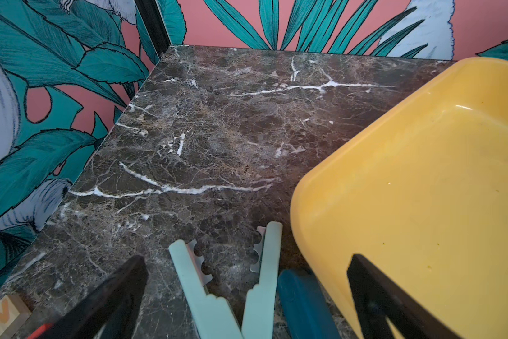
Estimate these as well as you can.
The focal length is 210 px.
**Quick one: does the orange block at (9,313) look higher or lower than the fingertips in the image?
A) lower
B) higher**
A) lower

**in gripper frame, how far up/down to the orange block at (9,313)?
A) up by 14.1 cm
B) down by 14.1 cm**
B) down by 14.1 cm

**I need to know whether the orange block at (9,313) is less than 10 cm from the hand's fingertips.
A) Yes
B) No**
B) No

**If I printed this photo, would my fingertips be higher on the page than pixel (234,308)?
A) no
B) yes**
B) yes

